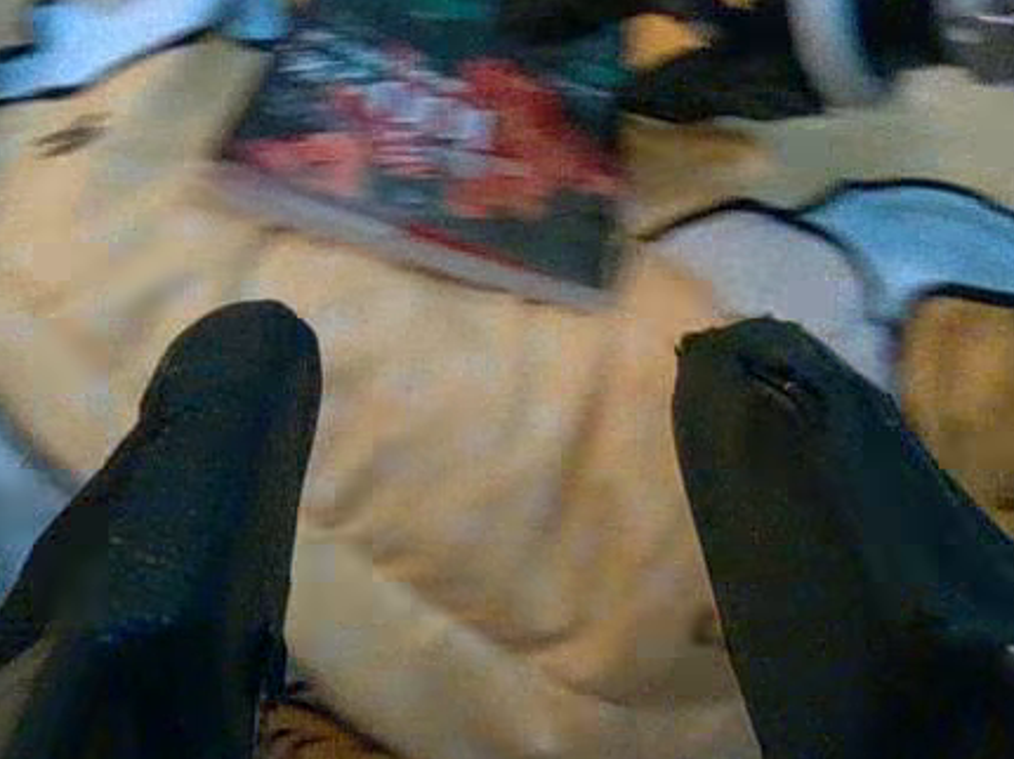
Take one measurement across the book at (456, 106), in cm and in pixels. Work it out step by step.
Actual size ≈ 12.9 cm
Edge pixels: (279, 49), (618, 158)
Apparent size = √((618 − 279)² + (158 − 49)²) = 356 px
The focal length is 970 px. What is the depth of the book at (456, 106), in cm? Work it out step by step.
Depth = focal length × actual size ÷ apparent size = 970 × 12.9 ÷ 356 = 35.1 cm
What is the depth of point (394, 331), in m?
0.29
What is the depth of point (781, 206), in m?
0.34
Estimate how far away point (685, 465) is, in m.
0.10
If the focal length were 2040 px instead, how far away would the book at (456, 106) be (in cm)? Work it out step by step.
Depth = focal length × actual size ÷ apparent size = 2040 × 12.9 ÷ 356 = 73.9 cm
